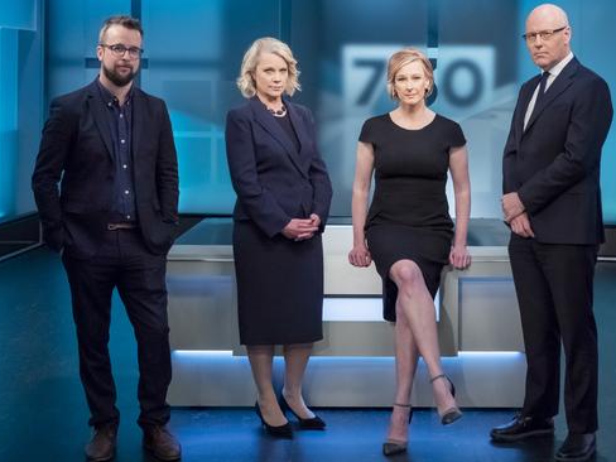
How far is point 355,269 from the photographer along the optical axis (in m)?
4.93

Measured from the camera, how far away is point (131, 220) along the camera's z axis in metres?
3.94

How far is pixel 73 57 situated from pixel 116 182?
7.11 metres

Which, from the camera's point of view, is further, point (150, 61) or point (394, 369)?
point (150, 61)

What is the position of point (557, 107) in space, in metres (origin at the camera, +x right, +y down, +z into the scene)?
(0.87, -0.43, 4.03)

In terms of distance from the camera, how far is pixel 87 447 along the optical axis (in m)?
4.17

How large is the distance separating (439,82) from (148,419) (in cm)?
681

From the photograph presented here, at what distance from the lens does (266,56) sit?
13.9 ft

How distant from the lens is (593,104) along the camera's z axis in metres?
3.98

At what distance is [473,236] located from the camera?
5.22m

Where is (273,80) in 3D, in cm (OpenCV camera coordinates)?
(-13, -56, 429)

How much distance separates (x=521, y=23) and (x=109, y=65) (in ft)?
23.0

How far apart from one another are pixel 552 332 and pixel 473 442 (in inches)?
20.4

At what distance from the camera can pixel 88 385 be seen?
162 inches

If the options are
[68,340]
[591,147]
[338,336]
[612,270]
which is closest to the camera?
[591,147]

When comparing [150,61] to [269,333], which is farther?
[150,61]

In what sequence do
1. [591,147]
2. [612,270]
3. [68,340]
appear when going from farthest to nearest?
[612,270] → [68,340] → [591,147]

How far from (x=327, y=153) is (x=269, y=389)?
6204mm

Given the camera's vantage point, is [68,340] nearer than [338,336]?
No

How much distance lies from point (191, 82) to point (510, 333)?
6.39 metres

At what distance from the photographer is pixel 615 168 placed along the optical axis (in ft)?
33.6

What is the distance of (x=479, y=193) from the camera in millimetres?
10385

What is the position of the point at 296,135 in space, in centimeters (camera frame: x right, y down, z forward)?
(-5, -36, 440)
